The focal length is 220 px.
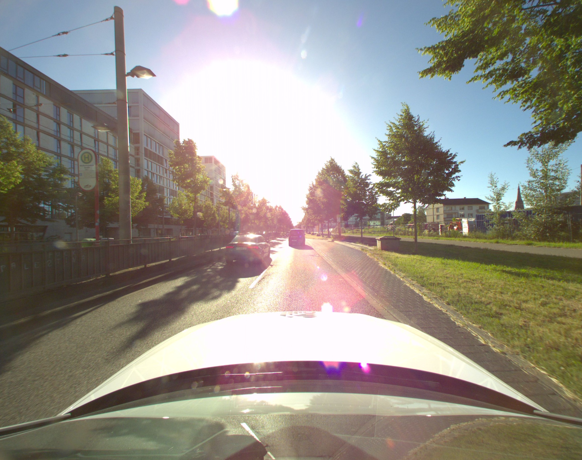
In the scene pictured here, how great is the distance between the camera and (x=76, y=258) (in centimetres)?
503

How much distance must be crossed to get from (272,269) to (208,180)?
578 centimetres

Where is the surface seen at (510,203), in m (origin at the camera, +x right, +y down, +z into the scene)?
(18.67, -2.12, 18.86)

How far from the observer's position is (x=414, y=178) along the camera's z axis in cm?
1194

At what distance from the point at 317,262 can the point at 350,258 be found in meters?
1.94

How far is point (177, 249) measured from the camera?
9.24 meters

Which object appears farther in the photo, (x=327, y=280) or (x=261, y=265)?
(x=261, y=265)

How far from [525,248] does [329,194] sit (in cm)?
2000

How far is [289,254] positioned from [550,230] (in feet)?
59.3

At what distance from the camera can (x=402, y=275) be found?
6599 mm

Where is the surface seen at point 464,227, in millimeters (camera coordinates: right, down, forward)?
(19019, -140, 24410)

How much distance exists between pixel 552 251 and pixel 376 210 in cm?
1167

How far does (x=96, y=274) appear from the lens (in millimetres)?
5431

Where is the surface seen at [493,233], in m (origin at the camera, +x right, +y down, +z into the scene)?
(17.26, 0.37, 18.93)

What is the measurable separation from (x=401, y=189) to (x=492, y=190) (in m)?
13.5

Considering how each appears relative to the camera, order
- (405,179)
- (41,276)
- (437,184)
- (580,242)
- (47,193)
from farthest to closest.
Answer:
(47,193) > (580,242) > (405,179) > (437,184) > (41,276)

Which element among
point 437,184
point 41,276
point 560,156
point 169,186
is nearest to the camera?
point 41,276

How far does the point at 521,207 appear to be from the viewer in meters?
16.2

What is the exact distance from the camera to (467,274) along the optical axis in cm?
621

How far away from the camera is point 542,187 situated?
50.6 feet

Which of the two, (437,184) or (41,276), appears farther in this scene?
(437,184)

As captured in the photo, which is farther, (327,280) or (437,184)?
(437,184)

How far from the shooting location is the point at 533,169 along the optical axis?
15.4m
